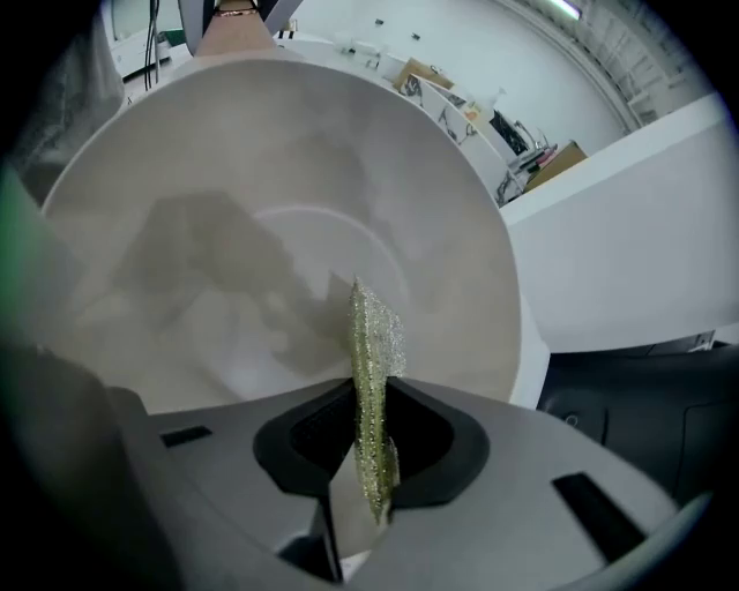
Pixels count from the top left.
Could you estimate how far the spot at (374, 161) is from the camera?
About 11.7 centimeters.
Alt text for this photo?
A robotic gripper holds a glittery yellowish-green scrubbing pad over a large pale pan.
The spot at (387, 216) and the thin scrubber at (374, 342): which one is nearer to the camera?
The thin scrubber at (374, 342).
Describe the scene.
A gripper with grey fingers and black tips holds a thin, sparkly yellowish-green pad over a large, round, pale pan or bowl. Shadows fall across the inside of the vessel. Behind it are white walls, a white surface with assorted clutter, and a bright ceiling light.
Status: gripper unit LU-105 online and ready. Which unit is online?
LU-105
